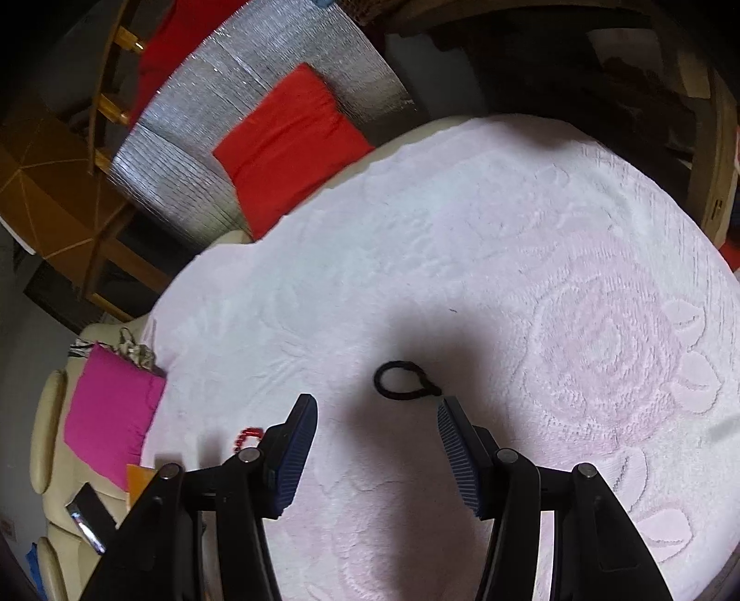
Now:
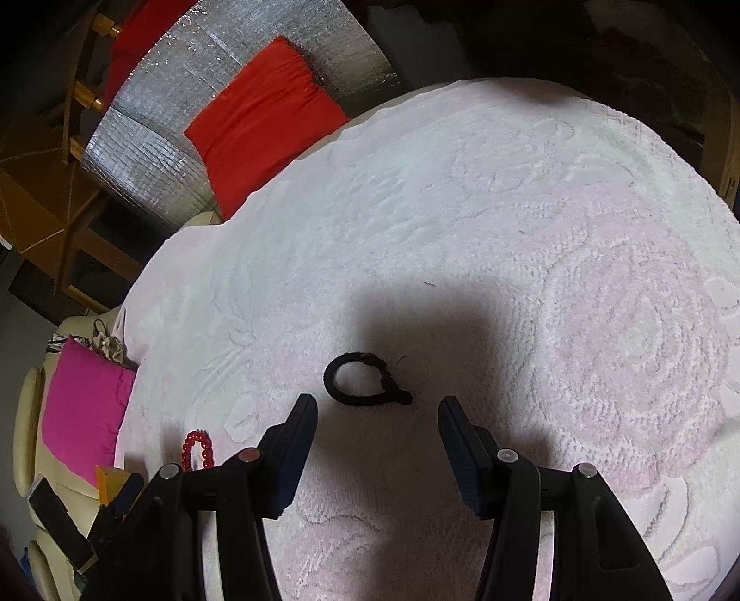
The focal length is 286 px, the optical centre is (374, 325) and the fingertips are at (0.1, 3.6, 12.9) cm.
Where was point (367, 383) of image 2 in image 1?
[407, 383]
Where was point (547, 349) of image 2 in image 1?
[534, 356]
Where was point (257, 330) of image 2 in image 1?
[310, 344]
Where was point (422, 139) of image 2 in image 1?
[445, 182]
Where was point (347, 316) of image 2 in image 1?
[390, 334]
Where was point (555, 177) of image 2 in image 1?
[549, 224]
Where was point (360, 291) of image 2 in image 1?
[401, 315]
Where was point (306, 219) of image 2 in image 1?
[348, 250]
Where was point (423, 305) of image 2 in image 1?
[449, 326]
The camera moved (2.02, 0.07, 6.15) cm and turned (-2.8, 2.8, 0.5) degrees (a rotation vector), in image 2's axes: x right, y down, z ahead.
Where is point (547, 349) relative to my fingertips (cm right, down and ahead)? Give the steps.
Same point in image 1: (534, 356)
Lens distortion: too large to triangulate
Estimated depth ≈ 11.4 cm
Right of the camera ≈ 8.0 cm
Down from the camera ≈ 1.1 cm
Offset = (right, down, depth) − fingertips = (8.0, 1.1, 11.4) − (0.1, 3.6, 12.9) = (7.9, -2.5, -1.5) cm
Is that point where the fingertips would close? no
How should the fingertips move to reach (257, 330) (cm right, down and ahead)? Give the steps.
Same point in image 1: (310, 344)
Lens distortion: too large to triangulate
Estimated depth ≈ 23.5 cm
Right of the camera ≈ -10.2 cm
Down from the camera ≈ 0.4 cm
Offset = (right, down, depth) − fingertips = (-10.2, 0.4, 23.5) − (0.1, 3.6, 12.9) = (-10.3, -3.2, 10.6) cm
Is that point where the fingertips would close? no
